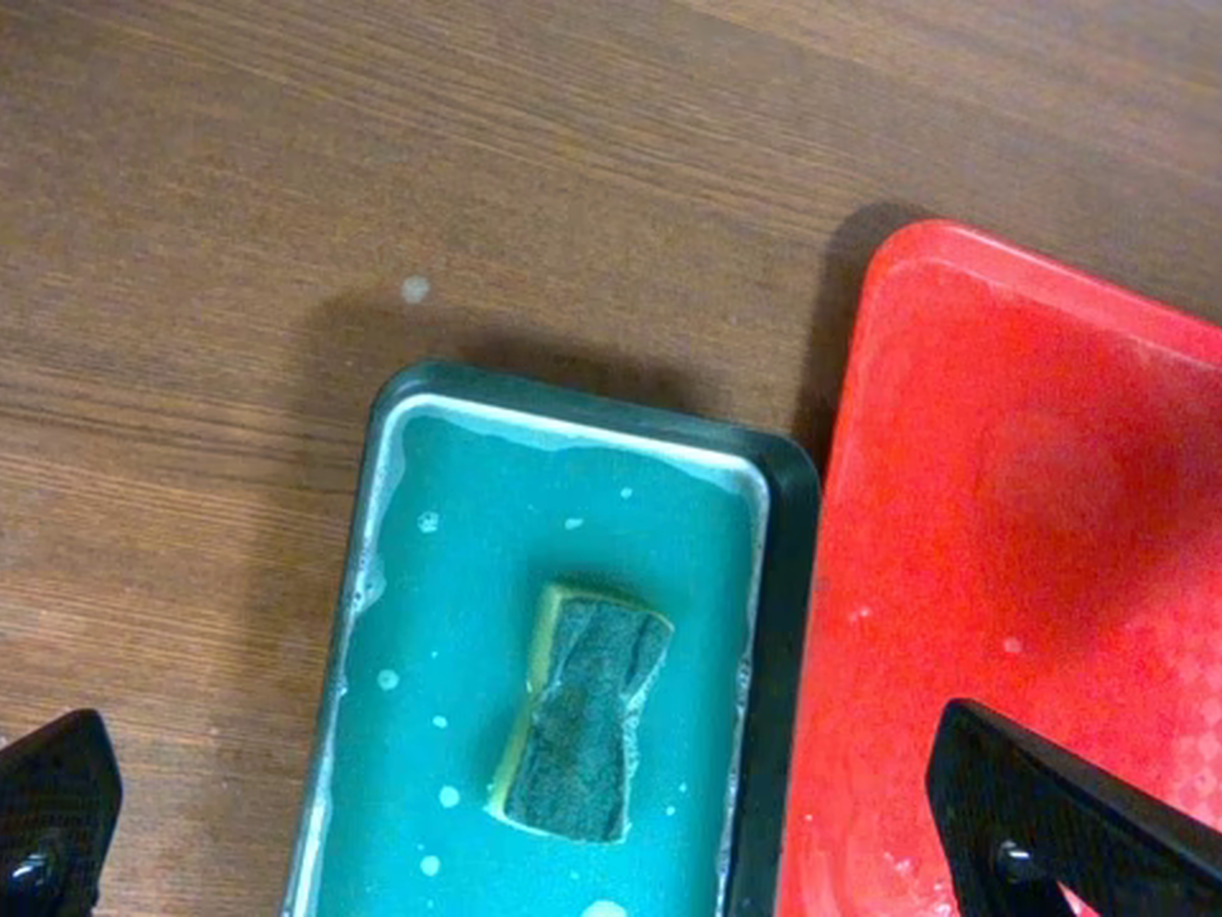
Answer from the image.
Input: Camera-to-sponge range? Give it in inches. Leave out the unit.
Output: 13.0
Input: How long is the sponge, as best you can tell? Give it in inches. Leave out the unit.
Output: 3.8
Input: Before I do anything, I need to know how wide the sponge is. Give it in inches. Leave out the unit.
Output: 1.9
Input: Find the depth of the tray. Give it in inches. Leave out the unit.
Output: 13.3
